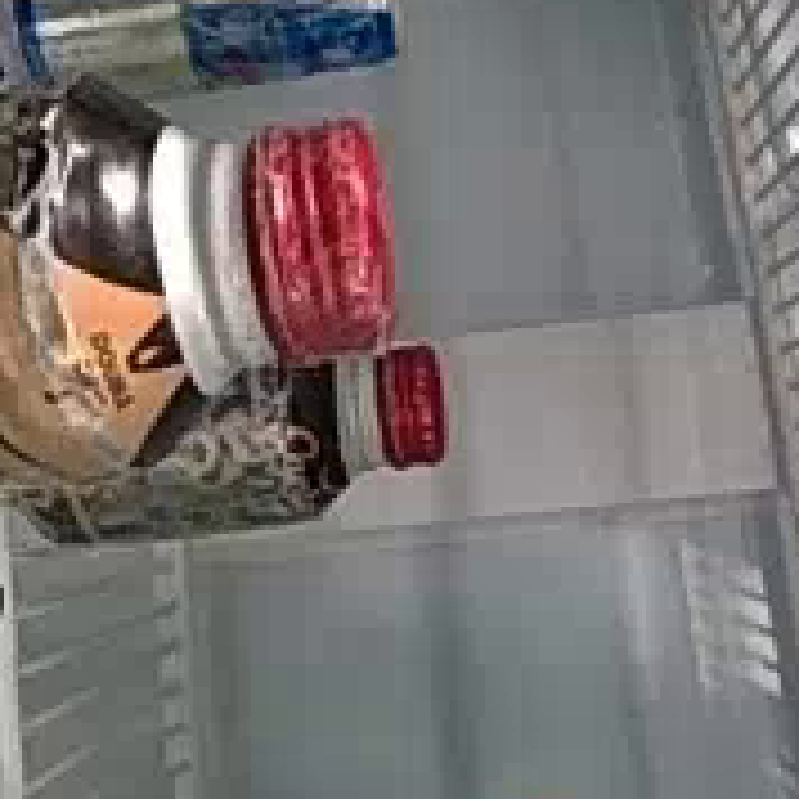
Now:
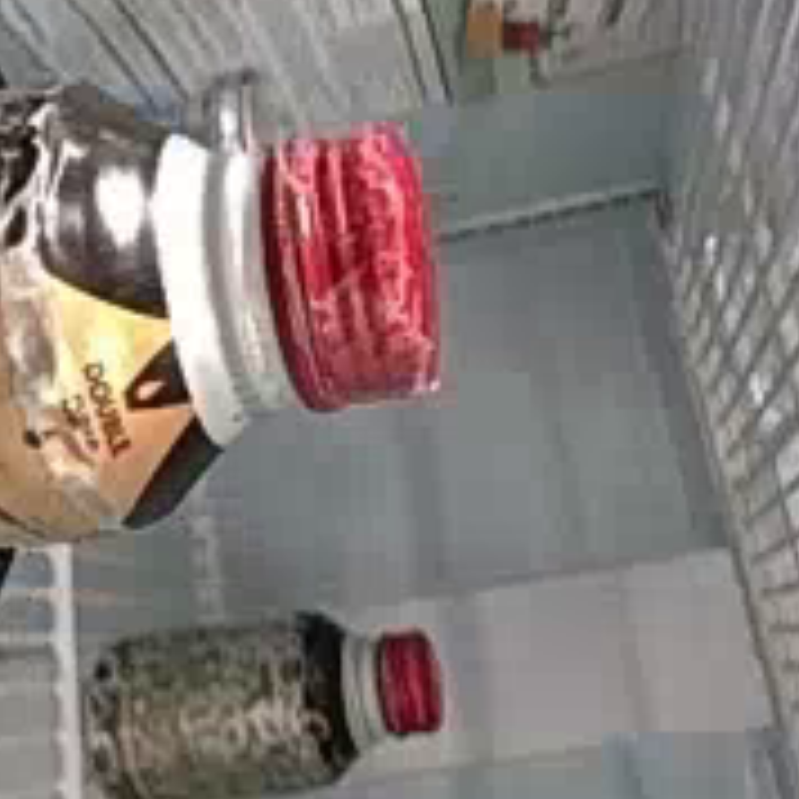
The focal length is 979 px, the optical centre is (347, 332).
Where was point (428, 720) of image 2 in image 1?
[434, 446]
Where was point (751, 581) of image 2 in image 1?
[769, 332]
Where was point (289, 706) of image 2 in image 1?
[271, 420]
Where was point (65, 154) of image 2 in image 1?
moved
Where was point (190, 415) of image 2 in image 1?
moved
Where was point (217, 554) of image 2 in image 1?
hidden
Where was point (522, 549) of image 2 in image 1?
[512, 295]
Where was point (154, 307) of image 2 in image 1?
moved
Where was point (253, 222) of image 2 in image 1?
moved
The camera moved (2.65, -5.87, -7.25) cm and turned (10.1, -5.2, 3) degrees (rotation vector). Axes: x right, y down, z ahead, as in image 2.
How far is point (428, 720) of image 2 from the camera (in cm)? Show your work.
Same point in image 1: (434, 446)
Lens distortion: small
Without the rotation = (434, 446) rotated by (-10.1, 5.2, -3) degrees = (541, 622)
Disparity in x = 541 - 428 = 113 px
Pixels from centre = 541 - 347 = 194 px
Depth = (focal length * move right - pixels from centre * move ahead) / disparity = (979 * 2.65 - 194 * (-7.25)) / 113 = (2594.35 - (-1406.5)) / 113 = 4000.85 / 113 = 35.4 cm
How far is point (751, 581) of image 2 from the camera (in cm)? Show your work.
Same point in image 1: (769, 332)
Lens distortion: small
Without the rotation = (769, 332) rotated by (-10.1, 5.2, -3) degrees = (890, 484)
Disparity in x = 890 - 751 = 139 px
Pixels from centre = 890 - 347 = 543 px
Depth = (focal length * move right - pixels from centre * move ahead) / disparity = (979 * 2.65 - 543 * (-7.25)) / 139 = (2594.35 - (-3936.75)) / 139 = 6531.1 / 139 = 47.0 cm
